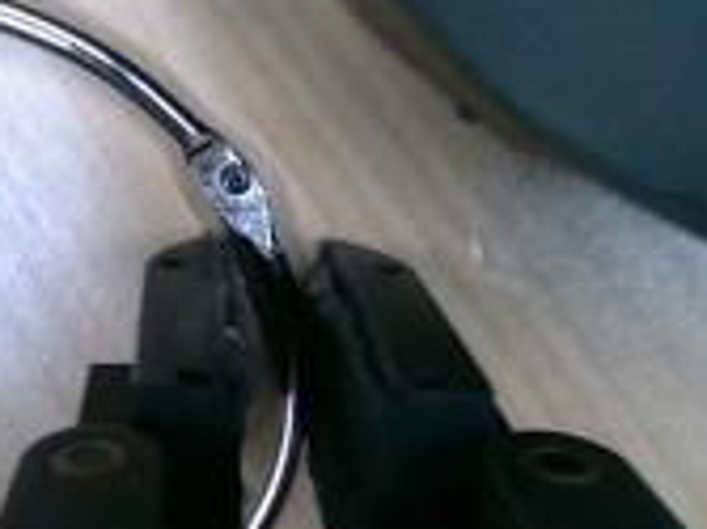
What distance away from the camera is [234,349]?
0.252 ft

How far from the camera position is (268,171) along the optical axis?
0.104m

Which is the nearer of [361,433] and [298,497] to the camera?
[361,433]

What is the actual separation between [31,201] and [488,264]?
0.053 meters

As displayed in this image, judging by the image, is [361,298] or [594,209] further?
[594,209]

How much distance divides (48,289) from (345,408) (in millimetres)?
42

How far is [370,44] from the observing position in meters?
0.102

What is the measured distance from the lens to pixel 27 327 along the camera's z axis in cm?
10.5

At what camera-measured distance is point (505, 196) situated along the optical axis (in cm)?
10.9

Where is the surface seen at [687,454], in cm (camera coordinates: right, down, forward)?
(4.1, 2.4, 12.2)

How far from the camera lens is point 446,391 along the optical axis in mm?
73

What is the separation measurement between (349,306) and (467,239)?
0.096 ft

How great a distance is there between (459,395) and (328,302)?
19 millimetres

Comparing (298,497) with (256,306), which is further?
(298,497)

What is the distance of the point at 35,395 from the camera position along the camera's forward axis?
4.22 inches

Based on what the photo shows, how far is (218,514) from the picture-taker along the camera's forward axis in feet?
0.241

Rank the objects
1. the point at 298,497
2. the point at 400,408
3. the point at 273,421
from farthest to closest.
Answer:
1. the point at 298,497
2. the point at 273,421
3. the point at 400,408

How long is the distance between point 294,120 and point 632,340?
0.049m

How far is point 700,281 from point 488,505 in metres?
0.055

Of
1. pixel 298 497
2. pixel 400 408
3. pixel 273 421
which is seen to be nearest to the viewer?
pixel 400 408

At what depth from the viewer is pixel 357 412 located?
0.257 feet

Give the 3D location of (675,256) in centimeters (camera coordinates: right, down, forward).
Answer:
(3.6, -0.1, 11.4)

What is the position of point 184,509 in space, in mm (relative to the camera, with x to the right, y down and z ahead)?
(-14, 20, 73)
